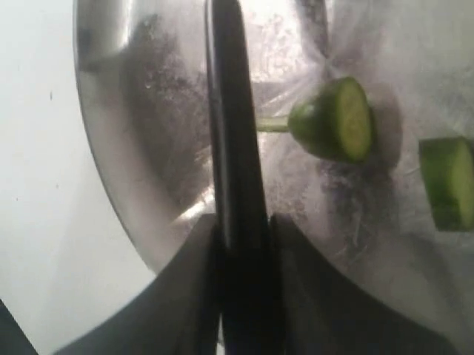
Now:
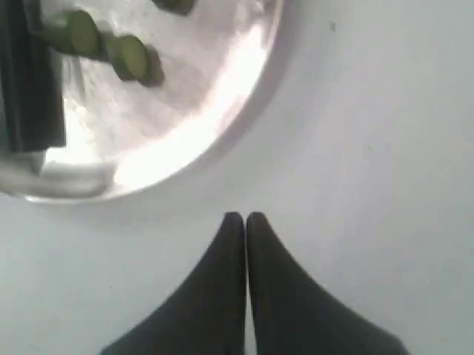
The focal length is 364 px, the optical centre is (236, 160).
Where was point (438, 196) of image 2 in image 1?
out of view
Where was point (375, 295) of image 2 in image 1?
out of view
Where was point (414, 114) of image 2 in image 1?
out of view
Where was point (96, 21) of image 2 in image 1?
[369, 87]
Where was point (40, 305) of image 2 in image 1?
out of view
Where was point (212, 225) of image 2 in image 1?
out of view
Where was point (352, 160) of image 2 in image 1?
out of view
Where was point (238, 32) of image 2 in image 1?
out of view
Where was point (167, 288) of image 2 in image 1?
out of view
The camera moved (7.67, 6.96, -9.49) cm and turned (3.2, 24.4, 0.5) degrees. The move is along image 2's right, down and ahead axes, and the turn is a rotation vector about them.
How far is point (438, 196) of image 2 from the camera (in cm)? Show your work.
In image 1: out of view, so can't triangulate
Estimated depth: about 21.4 cm
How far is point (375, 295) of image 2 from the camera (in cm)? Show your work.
In image 1: out of view, so can't triangulate
Estimated depth: about 22.0 cm
